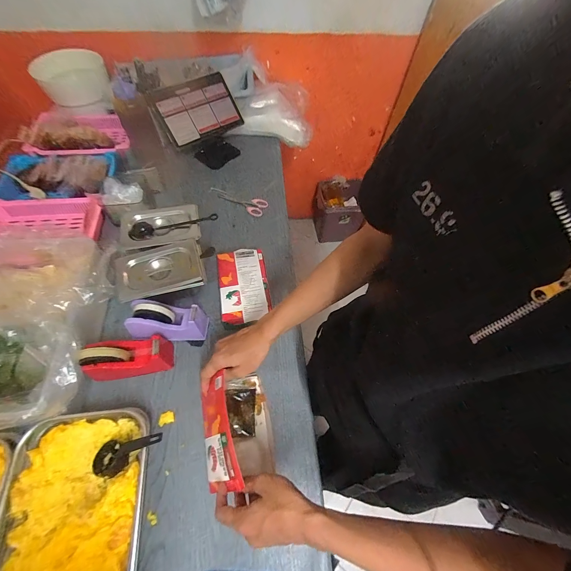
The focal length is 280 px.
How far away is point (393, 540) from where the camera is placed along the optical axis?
0.309 metres

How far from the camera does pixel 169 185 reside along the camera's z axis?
0.857 meters

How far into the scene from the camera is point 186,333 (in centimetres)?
61.4

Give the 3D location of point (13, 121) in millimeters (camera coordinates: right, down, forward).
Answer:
(-1111, -672, 1137)

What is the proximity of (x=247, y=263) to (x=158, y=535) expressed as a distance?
1.738ft

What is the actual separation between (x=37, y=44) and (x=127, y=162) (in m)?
0.556

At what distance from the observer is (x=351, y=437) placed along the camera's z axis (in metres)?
0.455

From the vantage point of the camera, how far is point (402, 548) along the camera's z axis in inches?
11.83

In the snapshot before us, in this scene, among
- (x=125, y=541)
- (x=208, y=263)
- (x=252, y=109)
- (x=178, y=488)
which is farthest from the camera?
(x=252, y=109)

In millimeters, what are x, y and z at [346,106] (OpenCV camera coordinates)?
(282, -825, 1282)

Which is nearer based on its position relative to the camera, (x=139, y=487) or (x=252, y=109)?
(x=139, y=487)

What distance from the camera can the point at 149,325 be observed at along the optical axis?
57.6cm

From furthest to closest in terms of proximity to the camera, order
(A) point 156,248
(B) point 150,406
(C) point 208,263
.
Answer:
(C) point 208,263 > (A) point 156,248 > (B) point 150,406

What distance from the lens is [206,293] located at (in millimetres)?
707

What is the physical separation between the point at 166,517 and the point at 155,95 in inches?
39.56

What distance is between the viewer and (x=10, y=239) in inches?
22.88

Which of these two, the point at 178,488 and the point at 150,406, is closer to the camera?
the point at 178,488

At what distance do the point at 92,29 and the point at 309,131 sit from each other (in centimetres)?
78.4

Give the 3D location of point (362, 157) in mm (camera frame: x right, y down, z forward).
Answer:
(409, -683, 1478)

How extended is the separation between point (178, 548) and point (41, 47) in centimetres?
151.7

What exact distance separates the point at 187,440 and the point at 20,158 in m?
0.944

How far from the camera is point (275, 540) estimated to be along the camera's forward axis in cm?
34.3
